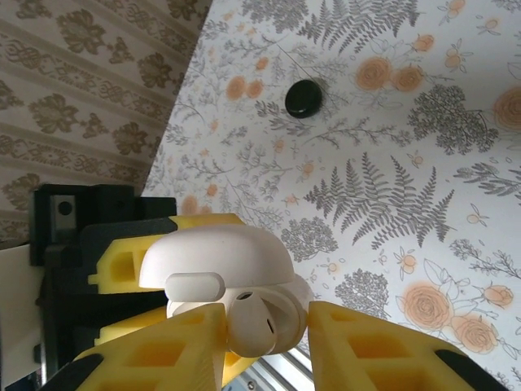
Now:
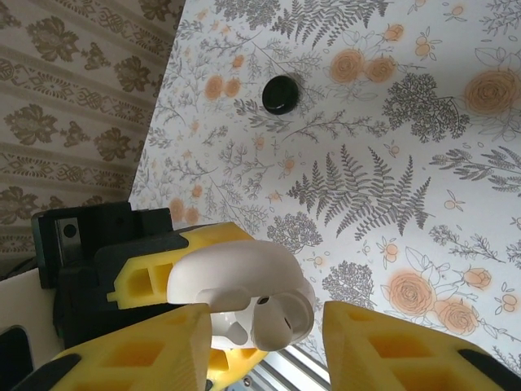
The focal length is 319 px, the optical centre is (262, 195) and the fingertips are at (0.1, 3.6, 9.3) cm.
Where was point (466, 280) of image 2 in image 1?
[486, 297]
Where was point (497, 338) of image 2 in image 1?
[517, 359]
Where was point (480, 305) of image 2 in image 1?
[500, 324]
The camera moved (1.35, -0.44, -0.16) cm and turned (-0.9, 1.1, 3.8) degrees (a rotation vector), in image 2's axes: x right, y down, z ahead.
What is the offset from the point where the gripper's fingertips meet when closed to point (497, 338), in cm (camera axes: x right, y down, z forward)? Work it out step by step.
Same point in image 1: (517, 359)
Lens distortion: small
With the camera's turn undone = (517, 359) rotated by (0.9, -1.1, -3.8) degrees = (515, 334)
Parallax in x = 515 − 497 = 18 px
Pixels from centre = 515 − 262 = 253 px
Depth = (focal length × move right − pixels from centre × move ahead) ÷ parallax = (319 × 1.35 − 253 × (-0.16)) ÷ 18 = (430.65 − (-40.48)) ÷ 18 = 471.13 ÷ 18 = 26.2 cm
Right of the camera ≈ 19.6 cm
Down from the camera ≈ 11.9 cm
From the fingertips = (right, down, depth) − fingertips = (19.6, 11.9, 26.2) − (0.1, 3.6, 9.3) = (19.5, 8.3, 16.9) cm
Between the fingers? no
